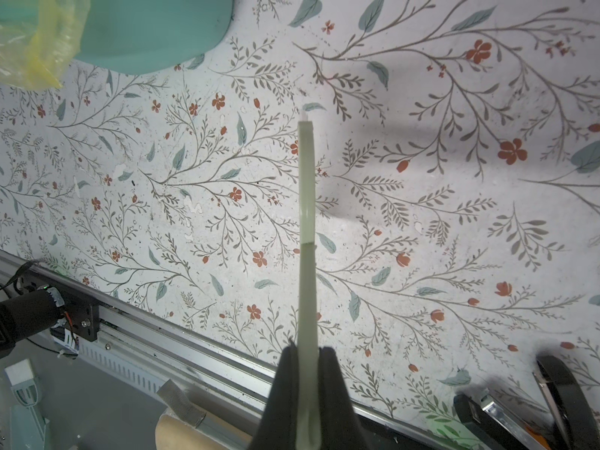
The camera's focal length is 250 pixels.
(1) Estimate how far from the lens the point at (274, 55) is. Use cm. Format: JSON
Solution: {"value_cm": 24.6}
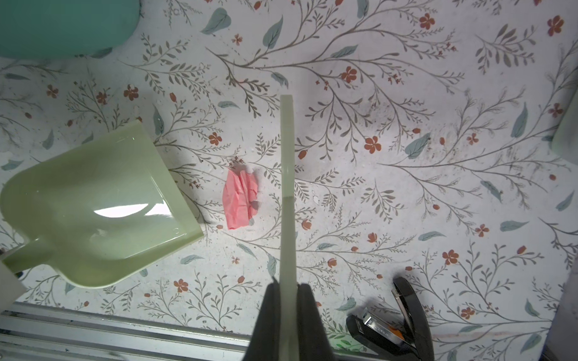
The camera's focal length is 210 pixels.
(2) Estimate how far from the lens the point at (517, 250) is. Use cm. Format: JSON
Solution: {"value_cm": 25.1}
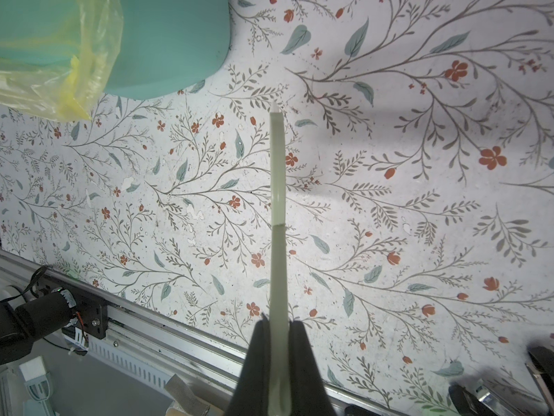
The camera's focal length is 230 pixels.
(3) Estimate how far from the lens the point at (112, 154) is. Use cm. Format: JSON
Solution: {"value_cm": 36.4}
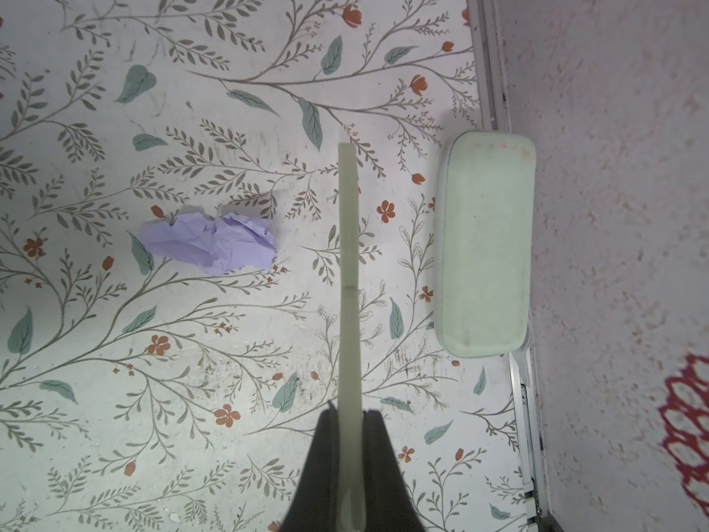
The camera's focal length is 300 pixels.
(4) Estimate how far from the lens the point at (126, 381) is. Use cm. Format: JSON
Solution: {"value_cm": 23.0}
